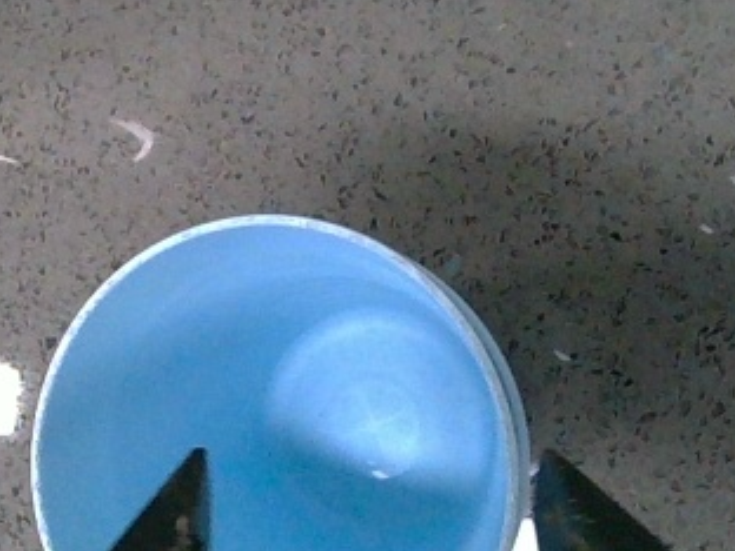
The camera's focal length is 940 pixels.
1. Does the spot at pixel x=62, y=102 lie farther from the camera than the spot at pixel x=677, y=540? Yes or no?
yes
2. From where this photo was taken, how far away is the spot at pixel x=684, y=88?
218 mm
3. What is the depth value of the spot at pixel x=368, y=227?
239 mm
